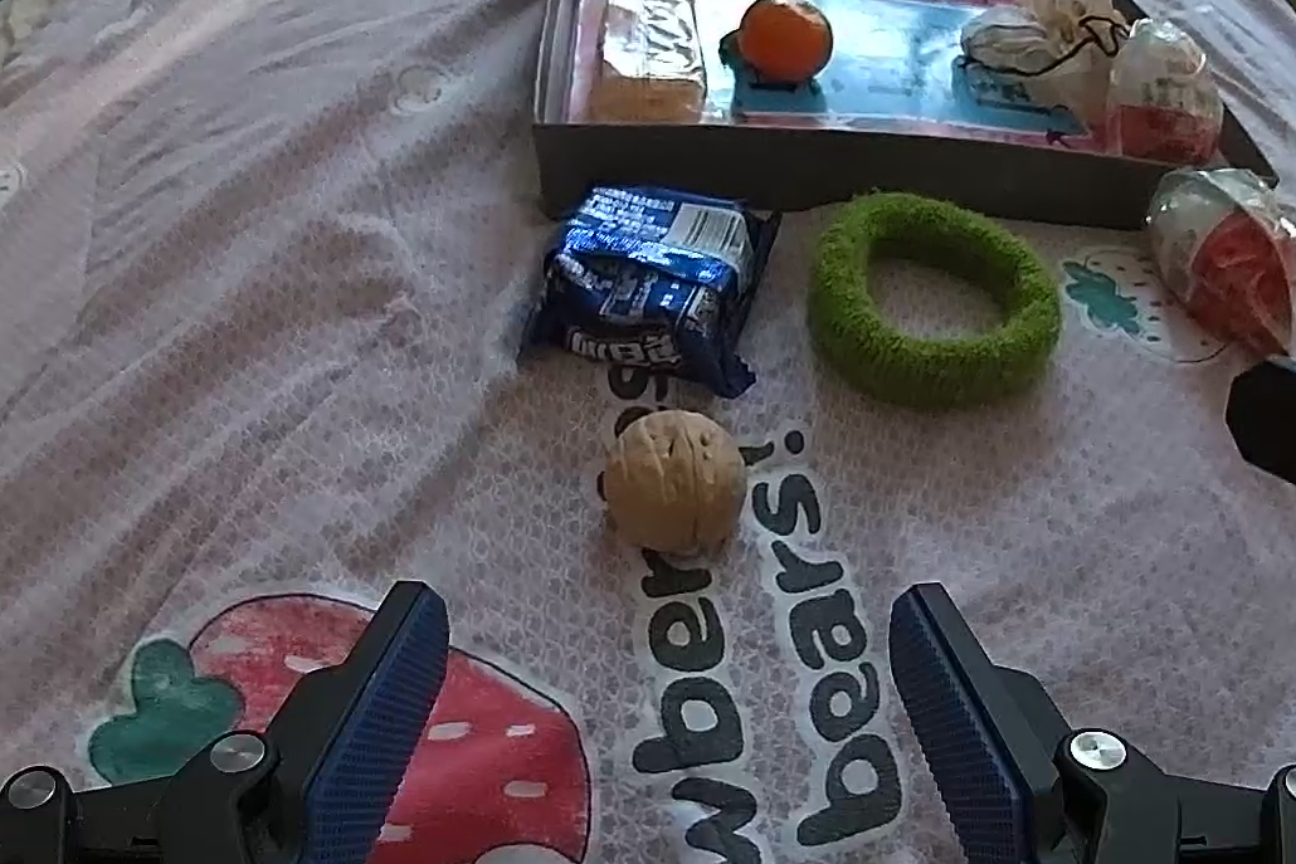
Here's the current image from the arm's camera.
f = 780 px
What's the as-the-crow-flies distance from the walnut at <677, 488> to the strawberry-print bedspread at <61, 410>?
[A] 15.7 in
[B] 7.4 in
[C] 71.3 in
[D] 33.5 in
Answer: [B] 7.4 in
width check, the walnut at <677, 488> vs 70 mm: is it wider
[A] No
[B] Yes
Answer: [A] No
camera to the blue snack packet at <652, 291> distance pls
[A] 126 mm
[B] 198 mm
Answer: [B] 198 mm
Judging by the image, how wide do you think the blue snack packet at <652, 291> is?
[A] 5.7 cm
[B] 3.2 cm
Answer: [A] 5.7 cm
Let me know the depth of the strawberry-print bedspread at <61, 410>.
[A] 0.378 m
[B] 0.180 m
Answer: [B] 0.180 m
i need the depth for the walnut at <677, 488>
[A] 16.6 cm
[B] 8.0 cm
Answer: [A] 16.6 cm
